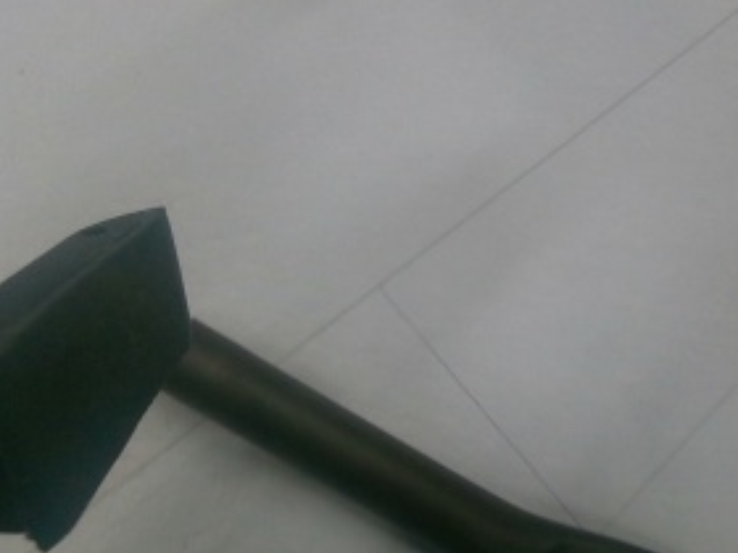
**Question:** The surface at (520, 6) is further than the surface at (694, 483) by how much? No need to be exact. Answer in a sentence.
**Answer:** The surface at (520, 6) is more remote from the camera than the surface at (694, 483) by 0.04 m.

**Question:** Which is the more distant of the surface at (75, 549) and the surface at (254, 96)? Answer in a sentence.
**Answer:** In terms of distance to the camera, between the surface at (75, 549) and the surface at (254, 96) the larger belongs to the surface at (254, 96).

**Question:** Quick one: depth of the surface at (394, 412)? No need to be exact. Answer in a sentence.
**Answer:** The estimated depth of the surface at (394, 412) from the camera is 0.16 m.

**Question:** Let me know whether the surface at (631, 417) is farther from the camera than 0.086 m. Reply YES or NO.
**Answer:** YES

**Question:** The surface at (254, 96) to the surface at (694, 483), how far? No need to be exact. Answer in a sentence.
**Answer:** The straight-line distance between the surface at (254, 96) and the surface at (694, 483) is 0.18 m.

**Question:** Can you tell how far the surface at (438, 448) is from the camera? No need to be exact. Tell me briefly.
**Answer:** The depth of the surface at (438, 448) is 0.16 m.

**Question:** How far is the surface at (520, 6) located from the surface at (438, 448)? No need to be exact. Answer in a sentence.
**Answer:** From the surface at (520, 6) to the surface at (438, 448) it is 0.15 m.

